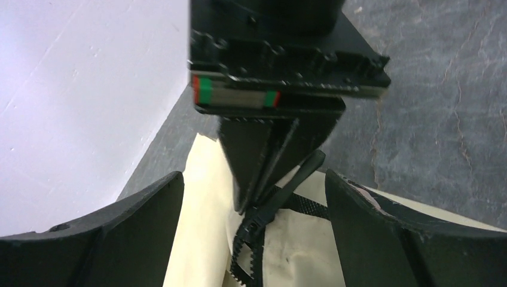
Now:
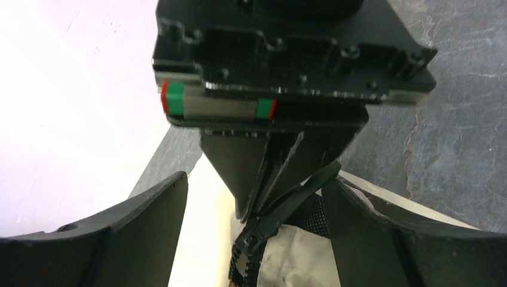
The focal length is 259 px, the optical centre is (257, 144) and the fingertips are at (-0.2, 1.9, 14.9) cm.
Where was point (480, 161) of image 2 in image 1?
[430, 152]
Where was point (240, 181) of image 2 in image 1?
[244, 168]
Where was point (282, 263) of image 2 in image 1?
[283, 245]
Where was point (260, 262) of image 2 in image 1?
[263, 246]
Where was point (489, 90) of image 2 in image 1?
[431, 96]
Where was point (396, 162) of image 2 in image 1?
[364, 160]
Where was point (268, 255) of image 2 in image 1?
[269, 238]
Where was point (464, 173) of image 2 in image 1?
[418, 163]
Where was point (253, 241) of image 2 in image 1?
[253, 229]
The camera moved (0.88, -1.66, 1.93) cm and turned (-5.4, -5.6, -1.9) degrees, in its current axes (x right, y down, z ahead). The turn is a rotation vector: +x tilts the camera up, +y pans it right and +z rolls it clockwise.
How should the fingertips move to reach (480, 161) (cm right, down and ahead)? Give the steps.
Same point in image 1: (430, 152)
Lens distortion: small
With the camera's turn undone = (430, 152) rotated by (5.4, 5.6, 1.9) degrees = (469, 134)
Shift in y = 134 - 161 = -27 px
Pixels from centre = 134 - 144 = -10 px
Depth = (focal length × move down - pixels from centre × move ahead) / shift = (259 × (-1.66) - (-10) × 1.93) / (-27) = (-429.94 - (-19.3)) / (-27) = -410.64 / (-27) = 15.2 cm
Right of the camera ≈ 13.3 cm
Down from the camera ≈ 1.0 cm
Offset = (right, down, depth) - fingertips = (13.3, 1.0, 15.2) - (-0.2, 1.9, 14.9) = (13.5, -0.9, 0.3) cm
Would closing now pinch that exact spot? no
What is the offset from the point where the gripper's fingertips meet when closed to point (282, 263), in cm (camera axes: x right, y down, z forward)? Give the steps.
Same point in image 1: (283, 245)
Lens distortion: small
With the camera's turn undone = (283, 245) rotated by (5.4, 5.6, 1.9) degrees = (305, 220)
Shift in y = 220 - 263 = -43 px
Pixels from centre = 220 - 144 = 76 px
Depth = (focal length × move down - pixels from centre × move ahead) / shift = (259 × (-1.66) - 76 × 1.93) / (-43) = (-429.94 - 146.68) / (-43) = -576.62 / (-43) = 13.4 cm
Right of the camera = (x - centre x) × depth / focal length = (282 - 257) × 13.4 / 259 = 1.3 cm
Down from the camera = (y - centre y) × depth / focal length = (263 - 144) × 13.4 / 259 = 6.2 cm
Offset = (right, down, depth) - fingertips = (1.3, 6.2, 13.4) - (-0.2, 1.9, 14.9) = (1.5, 4.3, -1.5) cm
Would closing now pinch that exact spot? maybe
